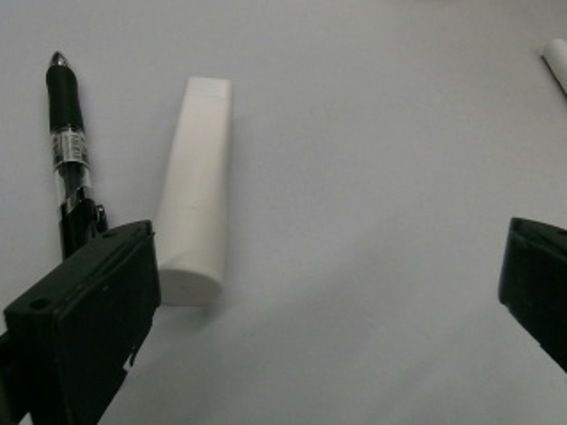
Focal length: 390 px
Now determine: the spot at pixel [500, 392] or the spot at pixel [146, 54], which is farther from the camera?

the spot at pixel [146, 54]

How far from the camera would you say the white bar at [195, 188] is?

about 0.125 m

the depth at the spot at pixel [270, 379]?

about 0.114 m

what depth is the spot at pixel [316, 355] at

about 0.120 m

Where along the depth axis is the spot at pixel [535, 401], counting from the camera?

about 0.118 m

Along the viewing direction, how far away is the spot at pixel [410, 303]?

about 0.132 m

